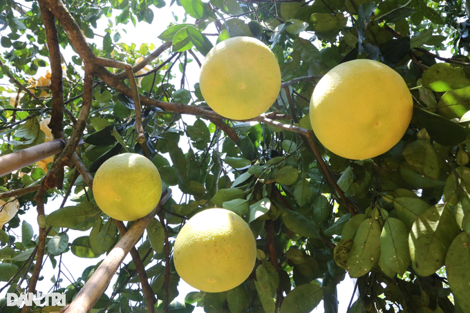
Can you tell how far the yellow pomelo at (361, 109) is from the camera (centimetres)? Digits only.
63.0
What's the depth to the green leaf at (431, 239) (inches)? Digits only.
23.0
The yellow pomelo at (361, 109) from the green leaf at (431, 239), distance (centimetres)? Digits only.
21.6
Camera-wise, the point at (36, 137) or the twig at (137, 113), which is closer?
twig at (137, 113)
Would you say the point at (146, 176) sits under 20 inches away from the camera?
No.
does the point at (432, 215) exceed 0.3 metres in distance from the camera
Yes.
